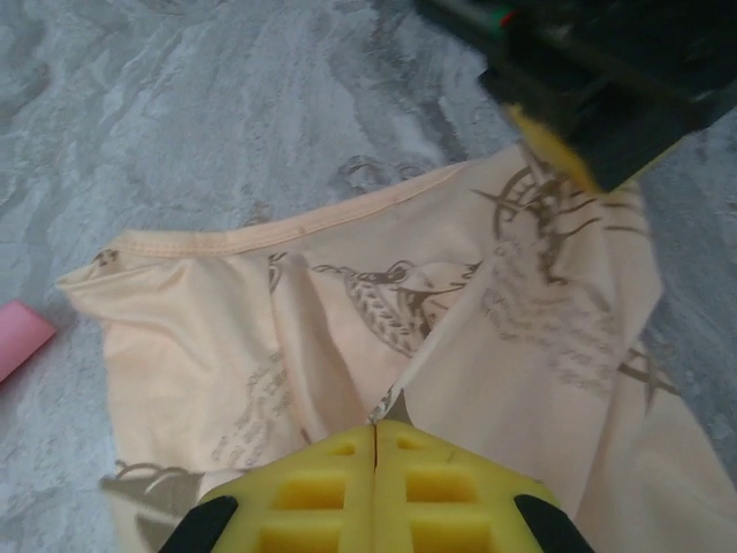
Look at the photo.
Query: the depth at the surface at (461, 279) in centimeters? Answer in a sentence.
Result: It's roughly 19.1 cm from the lens.
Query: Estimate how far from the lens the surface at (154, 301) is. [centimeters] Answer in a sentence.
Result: It's roughly 18.7 cm from the lens.
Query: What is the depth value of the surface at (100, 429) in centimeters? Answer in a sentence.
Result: I'd say 18.3 cm.
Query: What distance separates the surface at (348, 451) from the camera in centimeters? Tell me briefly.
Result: Looks like 8.1 cm.
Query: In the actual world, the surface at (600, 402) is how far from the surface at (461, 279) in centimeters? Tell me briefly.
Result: approx 6.9 cm
